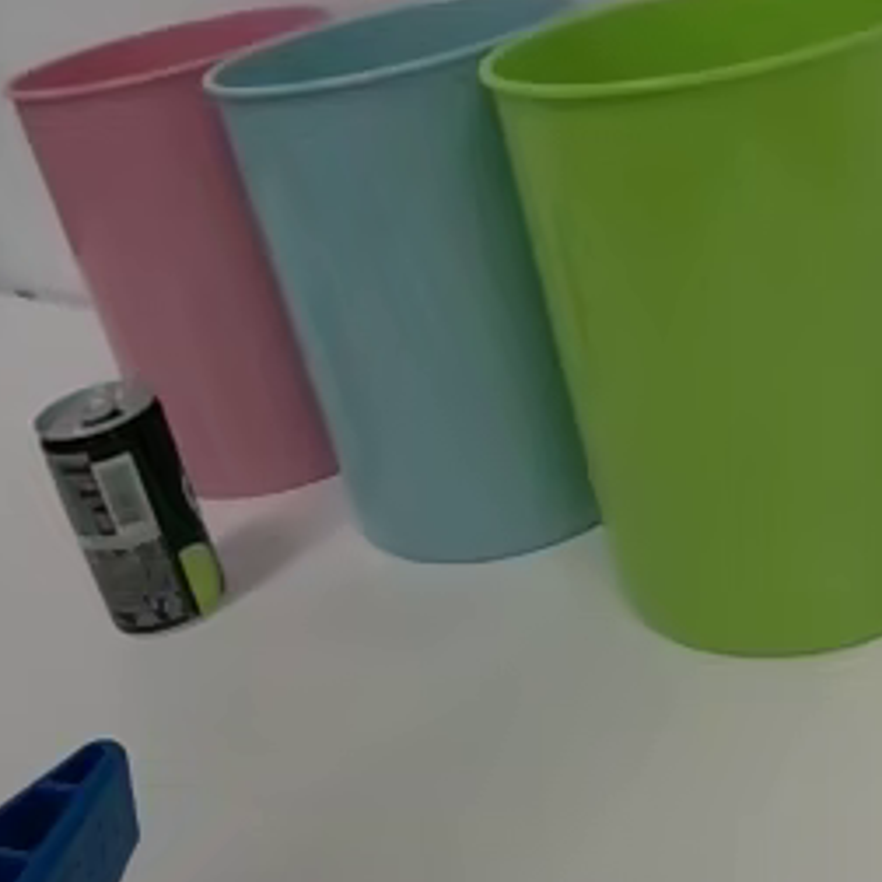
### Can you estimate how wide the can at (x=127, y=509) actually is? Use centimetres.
roughly 5.0 centimetres

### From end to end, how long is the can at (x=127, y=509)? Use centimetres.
roughly 11.3 centimetres

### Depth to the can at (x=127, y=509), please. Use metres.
roughly 0.583 metres

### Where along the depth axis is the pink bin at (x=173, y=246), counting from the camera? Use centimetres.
roughly 66.6 centimetres

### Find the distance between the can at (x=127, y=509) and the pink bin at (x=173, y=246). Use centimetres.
roughly 14.5 centimetres

